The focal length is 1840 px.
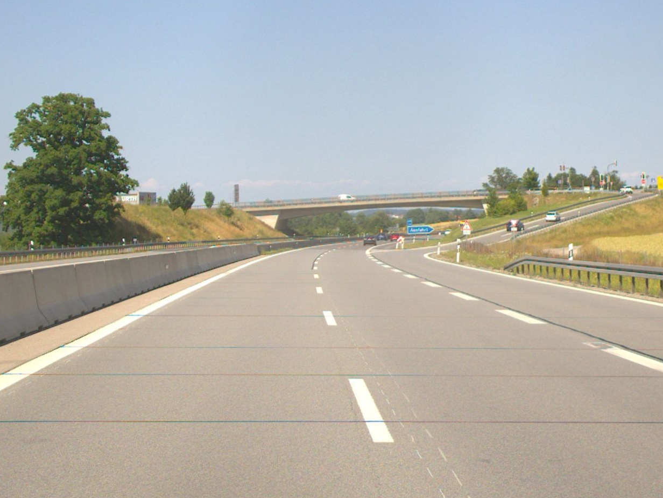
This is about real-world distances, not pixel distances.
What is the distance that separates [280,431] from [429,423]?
1.38 m

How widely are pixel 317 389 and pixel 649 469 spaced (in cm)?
642

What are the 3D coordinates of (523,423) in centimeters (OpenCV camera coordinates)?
(156, 141, 1498)

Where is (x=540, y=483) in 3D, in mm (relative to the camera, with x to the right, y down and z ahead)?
(1316, 1467, 11631)

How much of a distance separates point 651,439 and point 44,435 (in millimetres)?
4580

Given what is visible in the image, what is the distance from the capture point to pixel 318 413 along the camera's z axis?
1568 centimetres

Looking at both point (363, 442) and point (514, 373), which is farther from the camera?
point (514, 373)

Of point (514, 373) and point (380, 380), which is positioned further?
point (514, 373)

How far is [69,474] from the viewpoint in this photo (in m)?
11.7

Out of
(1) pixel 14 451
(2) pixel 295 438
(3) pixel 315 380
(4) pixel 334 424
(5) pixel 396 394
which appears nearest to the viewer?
(1) pixel 14 451

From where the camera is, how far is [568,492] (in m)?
11.0

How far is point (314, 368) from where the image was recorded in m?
20.8

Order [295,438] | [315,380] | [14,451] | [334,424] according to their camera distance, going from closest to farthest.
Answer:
1. [14,451]
2. [295,438]
3. [334,424]
4. [315,380]

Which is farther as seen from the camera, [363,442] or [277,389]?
[277,389]

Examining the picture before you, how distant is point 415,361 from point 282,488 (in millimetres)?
11049

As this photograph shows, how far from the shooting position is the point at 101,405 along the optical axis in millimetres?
16332

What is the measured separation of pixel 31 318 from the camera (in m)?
28.7

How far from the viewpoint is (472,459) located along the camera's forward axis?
12.6 meters

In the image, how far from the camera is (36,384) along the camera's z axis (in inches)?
726

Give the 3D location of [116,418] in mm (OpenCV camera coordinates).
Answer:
(-1765, 1381, 15130)

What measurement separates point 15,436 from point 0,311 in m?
12.7

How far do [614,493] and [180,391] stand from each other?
7442 millimetres

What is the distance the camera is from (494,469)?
12.1 meters
